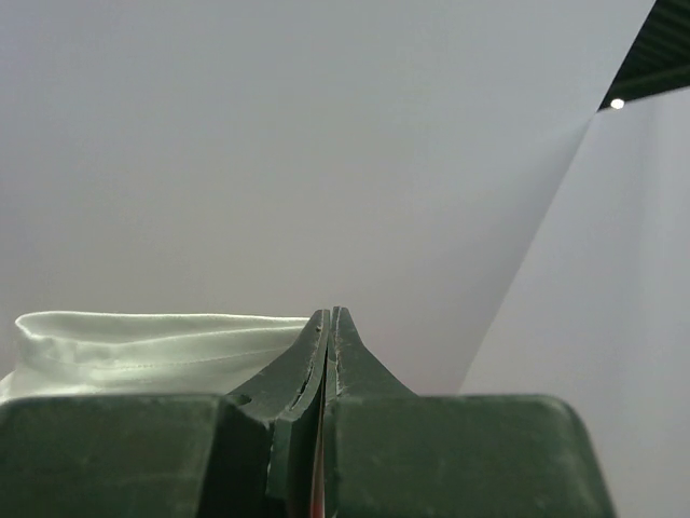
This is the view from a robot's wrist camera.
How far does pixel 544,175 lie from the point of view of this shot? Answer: 795 mm
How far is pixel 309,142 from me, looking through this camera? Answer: 649 mm
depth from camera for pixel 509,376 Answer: 791 mm
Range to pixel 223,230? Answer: 683 mm
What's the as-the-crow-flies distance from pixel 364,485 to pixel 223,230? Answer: 687 mm
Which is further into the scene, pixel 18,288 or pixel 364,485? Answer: pixel 18,288
